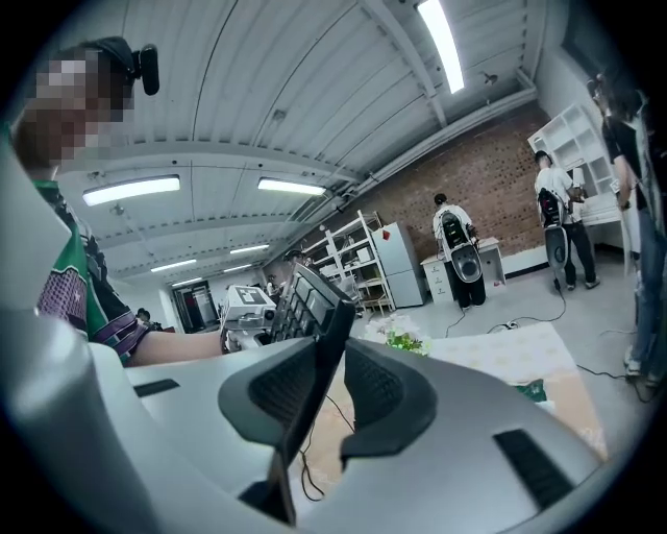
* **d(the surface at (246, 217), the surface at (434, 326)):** 413 centimetres
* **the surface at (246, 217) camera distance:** 337 centimetres
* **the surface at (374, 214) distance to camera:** 327 centimetres
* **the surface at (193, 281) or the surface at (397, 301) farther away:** The surface at (193, 281)
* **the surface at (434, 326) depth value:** 174 centimetres
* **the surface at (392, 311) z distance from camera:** 277 centimetres
